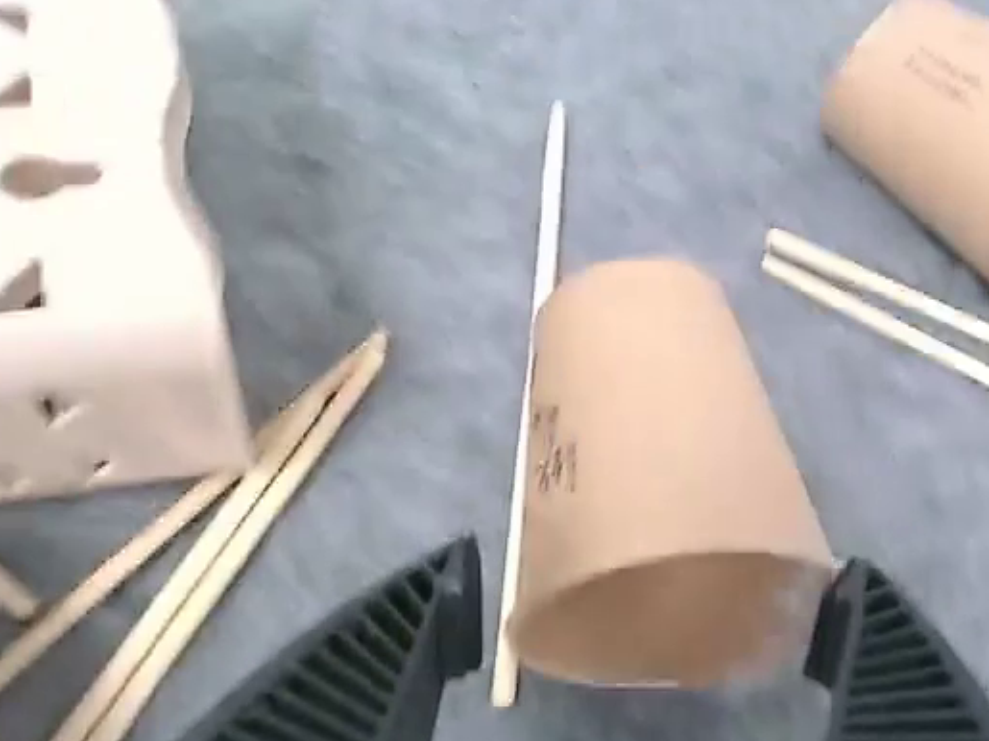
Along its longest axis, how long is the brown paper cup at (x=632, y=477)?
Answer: ~10.3 cm
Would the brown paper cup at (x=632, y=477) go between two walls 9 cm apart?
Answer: yes
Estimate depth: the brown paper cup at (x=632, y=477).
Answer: ~16.8 cm
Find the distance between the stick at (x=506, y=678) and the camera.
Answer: ~21.3 cm
